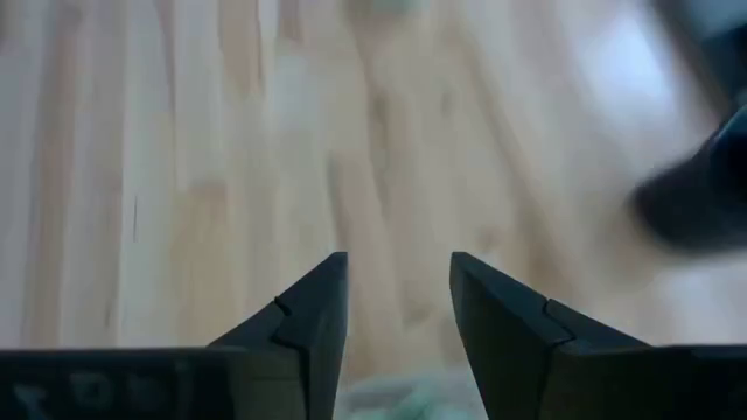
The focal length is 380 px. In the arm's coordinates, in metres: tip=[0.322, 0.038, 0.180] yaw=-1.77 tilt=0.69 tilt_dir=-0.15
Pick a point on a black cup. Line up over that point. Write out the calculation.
Black cup: at (691, 202)
Where the gripper would land: (393, 313)
Error right in the image ≈ 0.231 m
Error up in the image ≈ 0.081 m
Image right, in the arm's axes = (cos(yaw), sin(yaw)) = (cos(-1.77), sin(-1.77)) = (-0.198, -0.980)
Image up, in the arm's axes = (-sin(yaw), cos(yaw)) = (0.980, -0.198)
Move = error right · image right + error up · image up = 0.231 · (-0.198, -0.980) + 0.081 · (0.980, -0.198) = (0.034, -0.242) m
New position = tip + move = (0.322, 0.038) + (0.034, -0.242) = (0.356, -0.204) m
Distance to move = √(0.034² + (-0.242)²) = 0.244 m
Lined up before the move (within 0.02 m)? 0.244 ≥ 0.02, so no
